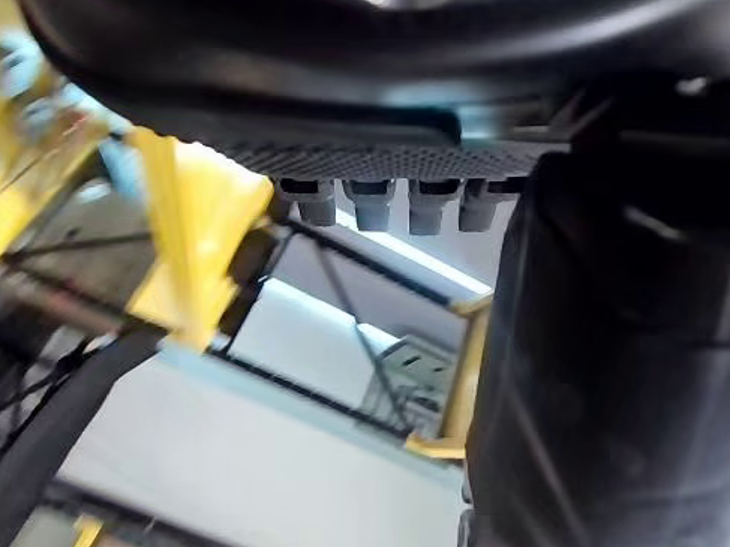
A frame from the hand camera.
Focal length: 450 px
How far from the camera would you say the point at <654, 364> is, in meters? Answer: 0.042m.
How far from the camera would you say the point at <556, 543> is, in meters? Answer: 0.054m.
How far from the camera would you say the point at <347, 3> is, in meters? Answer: 0.044m.
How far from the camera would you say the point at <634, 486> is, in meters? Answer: 0.047m.
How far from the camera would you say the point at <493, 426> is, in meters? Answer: 0.060m.
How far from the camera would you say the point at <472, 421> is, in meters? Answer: 0.068m.
